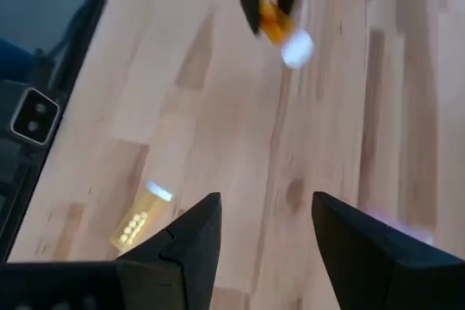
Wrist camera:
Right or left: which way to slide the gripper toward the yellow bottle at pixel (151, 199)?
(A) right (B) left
B
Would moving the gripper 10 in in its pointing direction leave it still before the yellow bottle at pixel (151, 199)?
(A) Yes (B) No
B
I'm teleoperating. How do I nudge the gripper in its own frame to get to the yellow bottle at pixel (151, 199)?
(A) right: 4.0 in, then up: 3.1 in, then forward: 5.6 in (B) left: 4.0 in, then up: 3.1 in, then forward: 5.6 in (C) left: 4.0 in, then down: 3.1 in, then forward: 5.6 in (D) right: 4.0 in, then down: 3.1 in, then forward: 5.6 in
C
